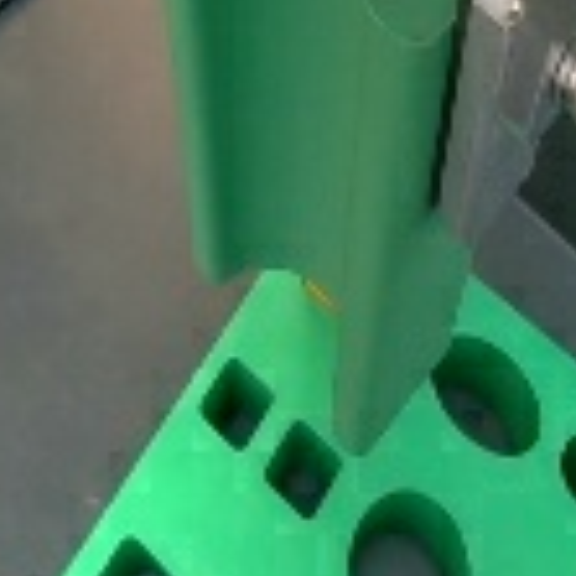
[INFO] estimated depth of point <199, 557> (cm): 36.0
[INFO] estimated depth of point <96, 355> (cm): 44.6
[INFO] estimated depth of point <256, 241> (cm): 19.3
